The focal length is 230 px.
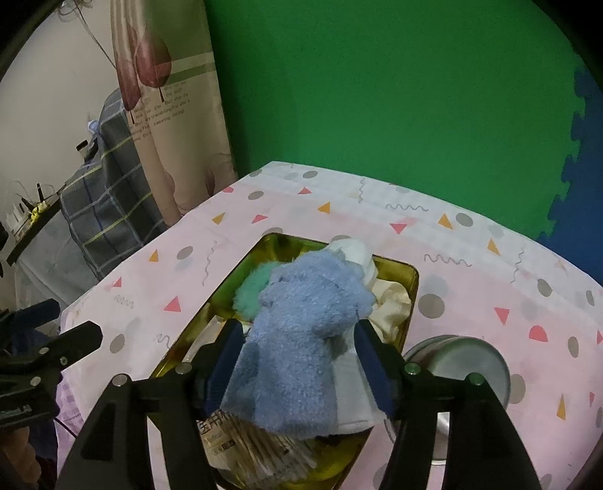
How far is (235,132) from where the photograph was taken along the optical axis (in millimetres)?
605

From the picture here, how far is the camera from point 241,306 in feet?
0.76

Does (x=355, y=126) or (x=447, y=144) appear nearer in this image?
(x=447, y=144)

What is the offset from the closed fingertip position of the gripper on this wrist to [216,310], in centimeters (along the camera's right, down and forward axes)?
(-8.4, 1.5, 9.2)

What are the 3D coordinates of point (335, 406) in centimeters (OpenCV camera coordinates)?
(1.9, 7.4, 9.8)

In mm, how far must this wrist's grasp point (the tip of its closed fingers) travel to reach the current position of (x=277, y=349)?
24

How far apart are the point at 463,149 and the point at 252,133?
1.705 ft

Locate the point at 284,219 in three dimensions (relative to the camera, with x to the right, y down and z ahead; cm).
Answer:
(-2.1, -6.4, 36.4)

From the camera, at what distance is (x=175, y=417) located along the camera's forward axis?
0.165ft

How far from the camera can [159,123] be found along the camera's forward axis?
0.35 m

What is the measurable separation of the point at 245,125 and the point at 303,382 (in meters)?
0.65

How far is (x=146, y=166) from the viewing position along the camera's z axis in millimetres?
429

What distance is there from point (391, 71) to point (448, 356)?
39.6cm

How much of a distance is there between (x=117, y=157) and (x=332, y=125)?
670mm

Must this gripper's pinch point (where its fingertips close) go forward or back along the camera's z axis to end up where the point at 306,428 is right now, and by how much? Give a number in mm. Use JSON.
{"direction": "back", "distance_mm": 42}

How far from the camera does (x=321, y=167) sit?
484 millimetres

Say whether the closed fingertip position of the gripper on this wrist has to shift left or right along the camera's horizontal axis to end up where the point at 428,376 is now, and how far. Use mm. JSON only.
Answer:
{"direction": "right", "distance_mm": 48}

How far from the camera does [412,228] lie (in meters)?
0.30

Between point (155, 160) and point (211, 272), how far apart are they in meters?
0.34

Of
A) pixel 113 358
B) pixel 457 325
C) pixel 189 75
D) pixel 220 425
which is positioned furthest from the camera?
pixel 189 75

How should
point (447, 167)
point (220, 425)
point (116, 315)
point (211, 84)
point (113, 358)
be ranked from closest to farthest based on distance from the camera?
1. point (220, 425)
2. point (113, 358)
3. point (116, 315)
4. point (447, 167)
5. point (211, 84)

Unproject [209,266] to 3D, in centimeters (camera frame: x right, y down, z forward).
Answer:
(-12.6, 0.9, 31.4)

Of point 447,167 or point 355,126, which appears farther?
point 355,126

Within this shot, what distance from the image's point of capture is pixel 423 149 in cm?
31.3

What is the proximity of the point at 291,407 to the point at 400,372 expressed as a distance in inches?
2.07

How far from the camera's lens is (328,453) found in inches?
4.58

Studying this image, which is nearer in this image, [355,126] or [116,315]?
[116,315]
